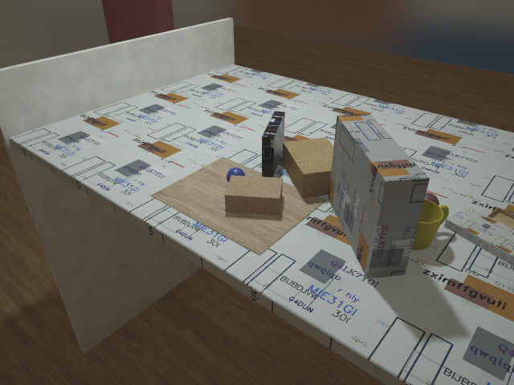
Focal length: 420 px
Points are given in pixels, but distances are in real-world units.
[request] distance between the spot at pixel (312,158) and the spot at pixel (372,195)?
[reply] Around 27.0 cm
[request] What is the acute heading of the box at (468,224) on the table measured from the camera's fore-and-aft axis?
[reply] Around 34°
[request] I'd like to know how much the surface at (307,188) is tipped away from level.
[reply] Around 90°
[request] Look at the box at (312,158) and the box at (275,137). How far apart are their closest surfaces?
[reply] Around 0.9 cm
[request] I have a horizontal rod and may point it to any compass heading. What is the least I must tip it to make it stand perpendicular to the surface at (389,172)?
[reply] Around 90°
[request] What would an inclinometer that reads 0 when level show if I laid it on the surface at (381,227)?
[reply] Around 90°
